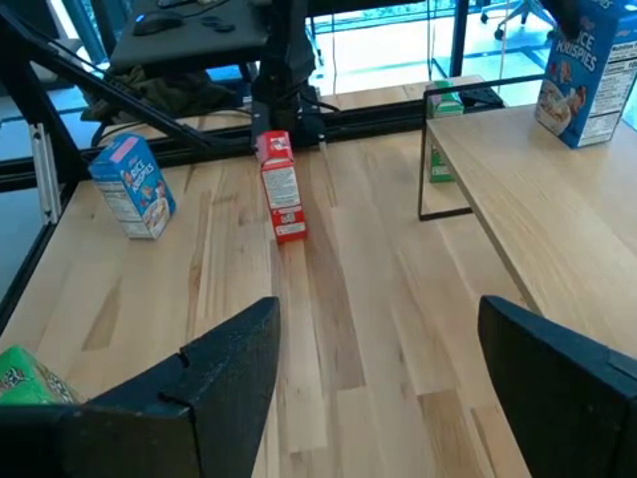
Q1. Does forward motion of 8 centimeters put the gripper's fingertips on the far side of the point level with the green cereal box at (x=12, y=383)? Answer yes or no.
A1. no

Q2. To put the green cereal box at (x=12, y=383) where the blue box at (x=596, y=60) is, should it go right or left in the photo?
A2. right

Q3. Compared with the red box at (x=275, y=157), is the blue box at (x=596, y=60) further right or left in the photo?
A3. right

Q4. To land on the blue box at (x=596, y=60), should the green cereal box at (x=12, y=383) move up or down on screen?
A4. up

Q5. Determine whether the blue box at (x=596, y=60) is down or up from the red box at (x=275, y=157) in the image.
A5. up

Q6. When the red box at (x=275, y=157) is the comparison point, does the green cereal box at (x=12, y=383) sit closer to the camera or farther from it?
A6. closer

